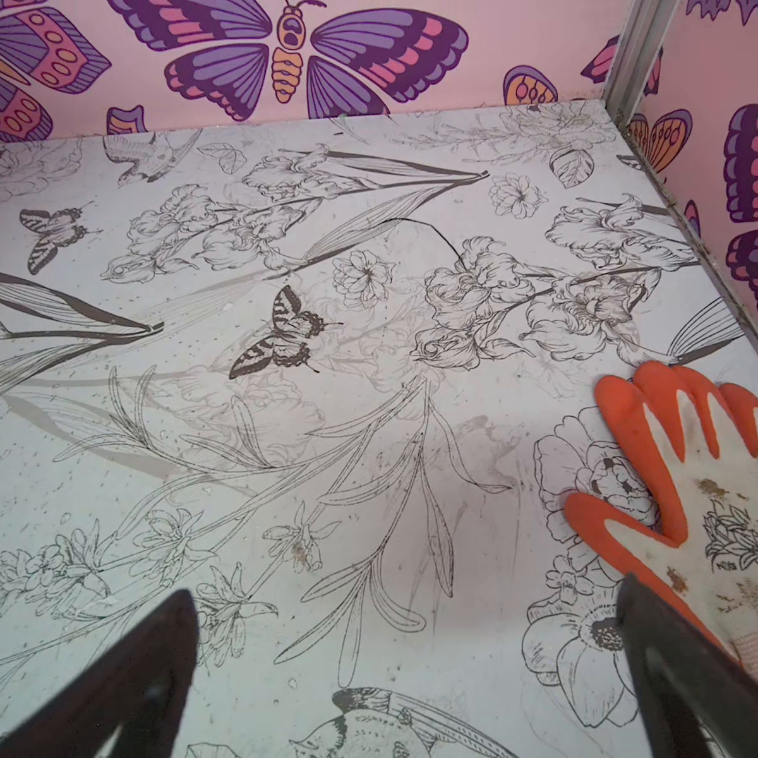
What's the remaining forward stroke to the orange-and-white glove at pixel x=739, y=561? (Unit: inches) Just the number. 4.0
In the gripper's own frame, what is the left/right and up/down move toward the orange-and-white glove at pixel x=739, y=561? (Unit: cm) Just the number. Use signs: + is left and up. -18.5, -10.6
